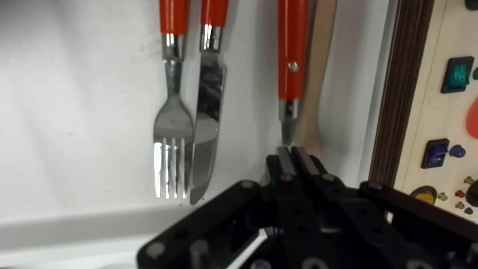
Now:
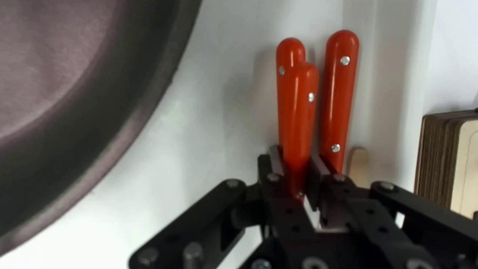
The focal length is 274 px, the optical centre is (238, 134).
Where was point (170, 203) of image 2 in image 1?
[117, 42]
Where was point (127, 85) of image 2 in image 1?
out of view
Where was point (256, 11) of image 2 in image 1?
out of view
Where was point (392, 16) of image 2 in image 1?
out of view
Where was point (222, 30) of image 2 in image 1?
out of view
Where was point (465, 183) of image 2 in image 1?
[443, 17]
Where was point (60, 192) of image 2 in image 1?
out of view
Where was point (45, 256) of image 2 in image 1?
out of view
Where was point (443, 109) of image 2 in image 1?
out of view
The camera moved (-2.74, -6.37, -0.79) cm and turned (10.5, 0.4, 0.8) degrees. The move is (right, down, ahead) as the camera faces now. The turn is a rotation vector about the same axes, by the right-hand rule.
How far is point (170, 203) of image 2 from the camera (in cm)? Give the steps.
Same point in image 1: (117, 42)
Lens distortion: small
Corrected for the turn = (117, 42) rotated by (-10.5, -0.4, -0.8) degrees = (119, 97)
Shift in y = 97 - 203 = -106 px
Pixels from centre = 97 - 134 = -37 px
Depth = (focal length * move down - pixels from centre * move ahead) / shift = (274 * (-6.37) - (-37) * (-0.79)) / (-106) = (-1745.38 - 29.23) / (-106) = -1774.61 / (-106) = 16.7 cm
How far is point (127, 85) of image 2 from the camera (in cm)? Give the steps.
Same point in image 1: out of view, so can't triangulate
Depth ~ 12.6 cm
